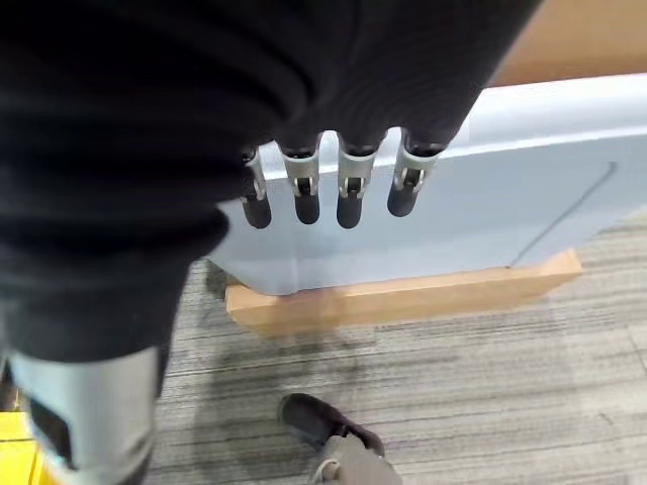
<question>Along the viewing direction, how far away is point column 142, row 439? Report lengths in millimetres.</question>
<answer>106</answer>
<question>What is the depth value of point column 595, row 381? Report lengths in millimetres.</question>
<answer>543</answer>
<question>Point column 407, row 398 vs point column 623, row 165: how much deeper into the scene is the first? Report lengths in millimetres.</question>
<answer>333</answer>
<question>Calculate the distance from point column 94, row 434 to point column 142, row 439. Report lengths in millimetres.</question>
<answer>18</answer>
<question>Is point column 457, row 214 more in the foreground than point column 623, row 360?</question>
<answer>yep</answer>
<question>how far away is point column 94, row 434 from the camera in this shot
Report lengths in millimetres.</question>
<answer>92</answer>
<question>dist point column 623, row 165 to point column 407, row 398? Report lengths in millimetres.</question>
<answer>460</answer>
